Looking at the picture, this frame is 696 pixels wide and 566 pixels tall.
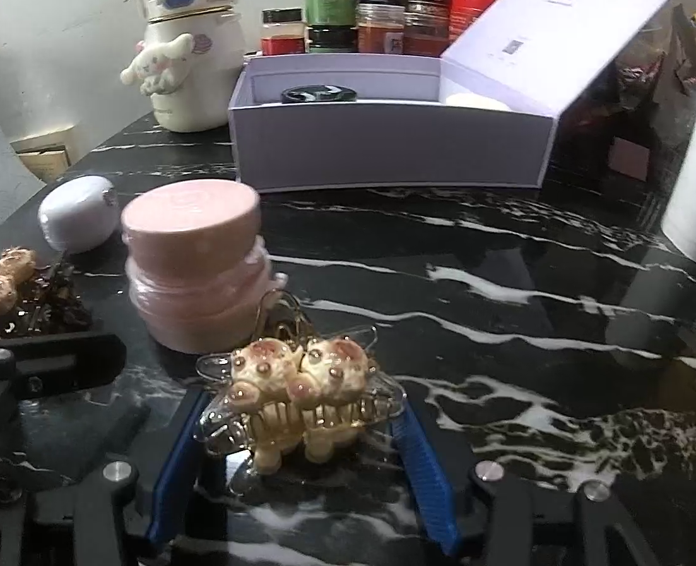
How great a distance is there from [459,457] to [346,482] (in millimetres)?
44

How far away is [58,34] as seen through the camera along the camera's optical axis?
56.2 centimetres

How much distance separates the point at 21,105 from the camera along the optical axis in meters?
0.67

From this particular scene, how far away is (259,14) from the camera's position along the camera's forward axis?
55.8 cm

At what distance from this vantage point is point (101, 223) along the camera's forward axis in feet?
0.60

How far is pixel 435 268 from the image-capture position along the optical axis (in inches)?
7.51

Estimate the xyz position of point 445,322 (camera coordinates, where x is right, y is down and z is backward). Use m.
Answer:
(0.042, 0.017, -0.164)

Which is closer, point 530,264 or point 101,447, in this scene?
point 101,447

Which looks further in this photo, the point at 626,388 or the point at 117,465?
the point at 626,388

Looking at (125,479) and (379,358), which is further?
(379,358)

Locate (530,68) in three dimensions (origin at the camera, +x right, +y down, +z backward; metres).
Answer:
(0.161, -0.180, -0.267)

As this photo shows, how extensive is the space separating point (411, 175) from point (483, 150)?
54mm

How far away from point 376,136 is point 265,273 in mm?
129

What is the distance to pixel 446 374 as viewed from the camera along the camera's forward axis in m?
0.14

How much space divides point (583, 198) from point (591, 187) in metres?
0.03

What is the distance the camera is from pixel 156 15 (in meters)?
0.25

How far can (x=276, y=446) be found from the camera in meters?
0.10

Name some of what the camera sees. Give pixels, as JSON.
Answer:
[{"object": "clear clip", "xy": [298, 393]}]
